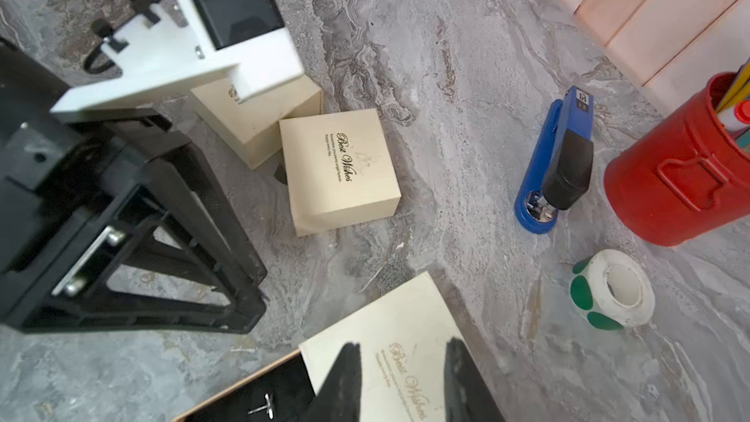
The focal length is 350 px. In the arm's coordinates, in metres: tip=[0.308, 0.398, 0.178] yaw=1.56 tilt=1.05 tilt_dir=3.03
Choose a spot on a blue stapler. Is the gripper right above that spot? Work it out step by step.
Blue stapler: at (557, 168)
Where the gripper would land: (369, 386)
Offset right in the image ≈ 0.137 m
Offset up in the image ≈ 0.137 m
Image right, in the arm's axes = (cos(yaw), sin(yaw)) = (cos(1.56), sin(1.56)) = (0.011, 1.000)
Image up, in the arm's axes = (-sin(yaw), cos(yaw)) = (-1.000, 0.011)
Move = offset right × image right + offset up × image up = 0.137 × (0.011, 1.000) + 0.137 × (-1.000, 0.011) = (-0.135, 0.139) m
Goal = tip + move = (0.308, 0.398) + (-0.135, 0.139) = (0.173, 0.537) m
Distance to move = √((-0.135)² + 0.139²) = 0.194 m
Lined up (within 0.02 m)? 0.194 ≥ 0.02, so no
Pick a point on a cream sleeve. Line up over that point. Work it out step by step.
Cream sleeve: at (402, 374)
Where the gripper would land: (369, 386)
Offset right in the image ≈ 0.019 m
Offset up in the image ≈ 0.006 m
Image right, in the arm's axes = (cos(yaw), sin(yaw)) = (cos(1.56), sin(1.56)) = (0.011, 1.000)
Image up, in the arm's axes = (-sin(yaw), cos(yaw)) = (-1.000, 0.011)
Move = offset right × image right + offset up × image up = 0.019 × (0.011, 1.000) + 0.006 × (-1.000, 0.011) = (-0.006, 0.019) m
Goal = tip + move = (0.308, 0.398) + (-0.006, 0.019) = (0.302, 0.417) m
Distance to move = √((-0.006)² + 0.019²) = 0.01992 m
Lined up to begin with (within 0.02 m)? 0.01992 < 0.02, so yes
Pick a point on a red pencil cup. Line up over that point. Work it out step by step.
Red pencil cup: at (695, 173)
Where the gripper would land: (369, 386)
Offset right in the image ≈ 0.233 m
Offset up in the image ≈ 0.129 m
Image right, in the arm's axes = (cos(yaw), sin(yaw)) = (cos(1.56), sin(1.56)) = (0.011, 1.000)
Image up, in the arm's axes = (-sin(yaw), cos(yaw)) = (-1.000, 0.011)
Move = offset right × image right + offset up × image up = 0.233 × (0.011, 1.000) + 0.129 × (-1.000, 0.011) = (-0.126, 0.234) m
Goal = tip + move = (0.308, 0.398) + (-0.126, 0.234) = (0.182, 0.632) m
Distance to move = √((-0.126)² + 0.234²) = 0.266 m
Lined up to begin with (within 0.02 m)? 0.266 ≥ 0.02, so no
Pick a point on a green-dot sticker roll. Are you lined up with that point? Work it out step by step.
Green-dot sticker roll: at (613, 287)
Where the gripper would land: (369, 386)
Offset right in the image ≈ 0.186 m
Offset up in the image ≈ 0.064 m
Image right, in the arm's axes = (cos(yaw), sin(yaw)) = (cos(1.56), sin(1.56)) = (0.011, 1.000)
Image up, in the arm's axes = (-sin(yaw), cos(yaw)) = (-1.000, 0.011)
Move = offset right × image right + offset up × image up = 0.186 × (0.011, 1.000) + 0.064 × (-1.000, 0.011) = (-0.062, 0.187) m
Goal = tip + move = (0.308, 0.398) + (-0.062, 0.187) = (0.246, 0.585) m
Distance to move = √((-0.062)² + 0.187²) = 0.197 m
Lined up (within 0.02 m)? 0.197 ≥ 0.02, so no
